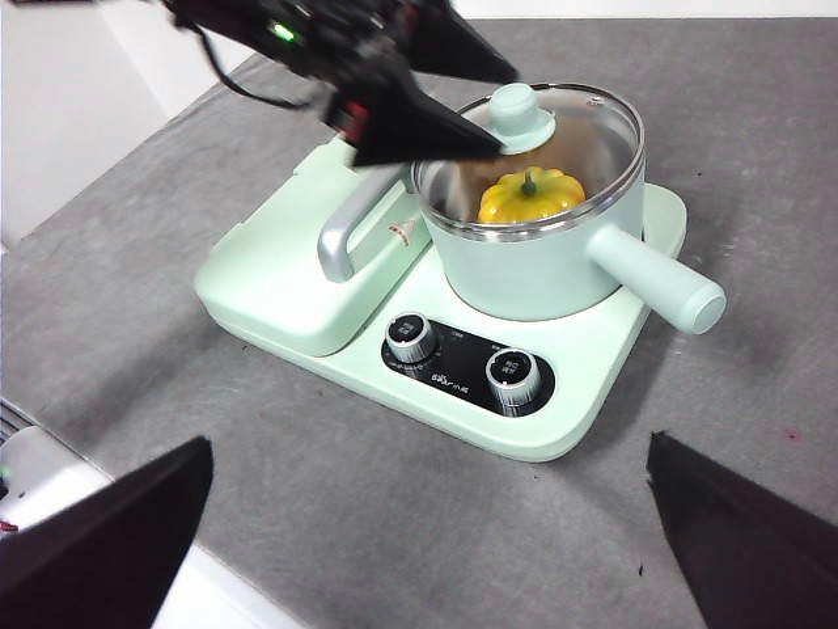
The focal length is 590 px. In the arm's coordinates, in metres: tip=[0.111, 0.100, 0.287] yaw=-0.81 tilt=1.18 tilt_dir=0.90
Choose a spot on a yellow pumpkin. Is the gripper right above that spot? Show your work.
Yellow pumpkin: pixel (537, 193)
Where the gripper would land: below the image
Error right in the image ≈ 0.032 m
Error up in the image ≈ 0.299 m
Image right, in the arm's axes = (cos(yaw), sin(yaw)) = (cos(-0.81), sin(-0.81)) = (0.689, -0.724)
Image up, in the arm's axes = (-sin(yaw), cos(yaw)) = (0.724, 0.689)
Move = error right × image right + error up × image up = 0.032 × (0.689, -0.724) + 0.299 × (0.724, 0.689) = (0.239, 0.183) m
Goal = tip + move = (0.111, 0.100) + (0.239, 0.183) = (0.350, 0.283) m
Length of the move = √(0.239² + 0.183²) = 0.301 m
Lined up (within 0.02 m)? 0.301 ≥ 0.02, so no
